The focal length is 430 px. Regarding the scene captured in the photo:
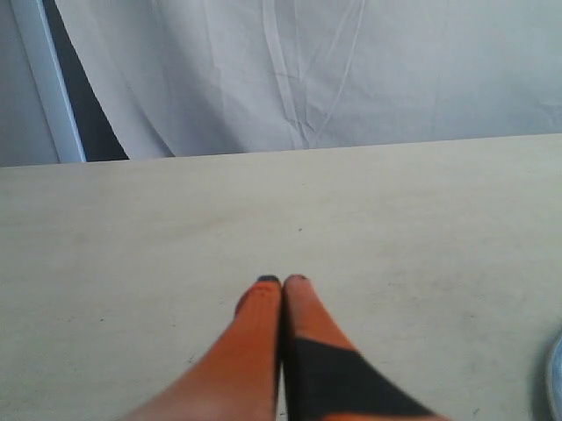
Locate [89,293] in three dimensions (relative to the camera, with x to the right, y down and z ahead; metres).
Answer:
(-0.177, 0.096, 0.406)

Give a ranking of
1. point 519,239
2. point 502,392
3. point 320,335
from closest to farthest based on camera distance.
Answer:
point 320,335 < point 502,392 < point 519,239

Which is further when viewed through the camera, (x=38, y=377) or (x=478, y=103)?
(x=478, y=103)

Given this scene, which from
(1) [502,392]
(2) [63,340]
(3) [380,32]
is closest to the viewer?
(1) [502,392]

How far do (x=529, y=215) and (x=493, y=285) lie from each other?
0.153 meters

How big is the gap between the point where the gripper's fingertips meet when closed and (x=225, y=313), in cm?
27.4

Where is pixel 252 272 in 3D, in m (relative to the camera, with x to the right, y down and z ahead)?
(-0.027, 0.081, 0.427)

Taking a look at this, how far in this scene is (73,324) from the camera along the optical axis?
372 millimetres

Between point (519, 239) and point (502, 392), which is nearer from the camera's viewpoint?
point (502, 392)

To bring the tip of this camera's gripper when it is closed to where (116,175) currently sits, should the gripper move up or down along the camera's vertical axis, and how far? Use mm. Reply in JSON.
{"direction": "up", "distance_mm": 53}

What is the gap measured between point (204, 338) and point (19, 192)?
0.394 meters

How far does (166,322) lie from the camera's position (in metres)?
0.372

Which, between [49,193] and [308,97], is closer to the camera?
[49,193]

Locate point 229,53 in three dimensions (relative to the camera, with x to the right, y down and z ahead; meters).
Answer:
(-0.083, -0.228, 0.722)

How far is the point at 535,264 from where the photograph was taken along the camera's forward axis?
16.91 inches

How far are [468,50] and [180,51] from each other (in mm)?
491

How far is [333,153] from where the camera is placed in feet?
2.250

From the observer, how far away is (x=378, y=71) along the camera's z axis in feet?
2.479

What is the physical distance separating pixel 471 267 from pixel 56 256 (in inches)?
16.69

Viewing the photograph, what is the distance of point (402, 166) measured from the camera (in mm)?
639

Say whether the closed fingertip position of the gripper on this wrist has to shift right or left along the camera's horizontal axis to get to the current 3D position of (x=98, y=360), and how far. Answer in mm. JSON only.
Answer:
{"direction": "left", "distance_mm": 142}

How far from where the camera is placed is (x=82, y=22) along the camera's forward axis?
0.689 meters

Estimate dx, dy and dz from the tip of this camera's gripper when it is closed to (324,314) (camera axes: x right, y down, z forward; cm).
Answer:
(0.8, -0.5, -2.5)

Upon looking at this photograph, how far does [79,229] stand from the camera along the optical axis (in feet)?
1.655

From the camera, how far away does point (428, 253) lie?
451 millimetres

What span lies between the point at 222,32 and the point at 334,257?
0.442 metres

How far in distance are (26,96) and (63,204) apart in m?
0.282
